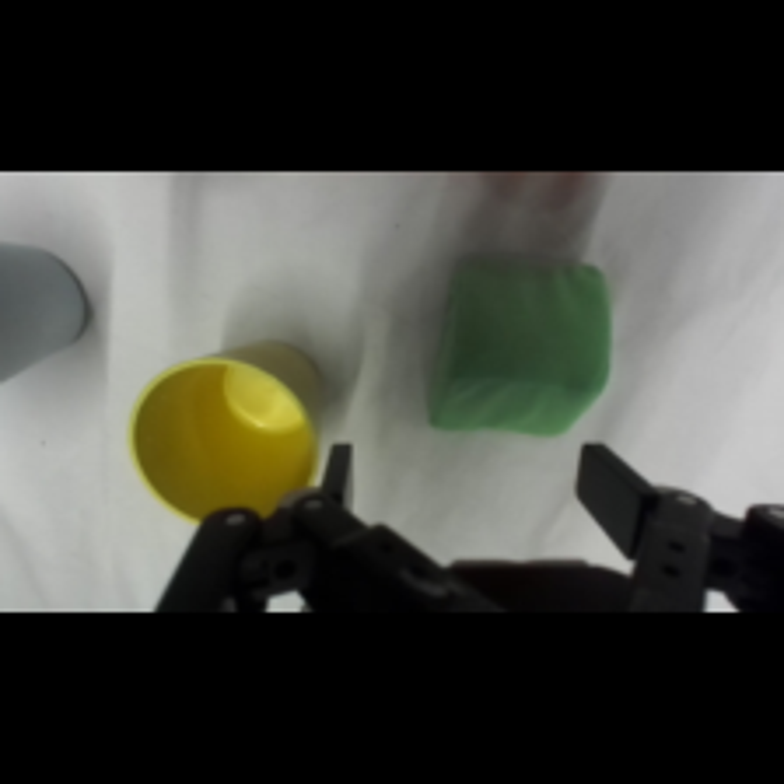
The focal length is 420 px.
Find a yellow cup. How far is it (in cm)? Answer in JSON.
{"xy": [218, 435], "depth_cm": 23.5}
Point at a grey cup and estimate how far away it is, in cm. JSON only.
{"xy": [36, 306], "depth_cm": 20.1}
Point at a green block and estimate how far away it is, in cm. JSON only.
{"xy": [519, 344], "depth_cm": 20.1}
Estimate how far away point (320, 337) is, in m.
0.24
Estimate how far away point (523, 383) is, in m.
0.20
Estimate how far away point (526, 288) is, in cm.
21.1
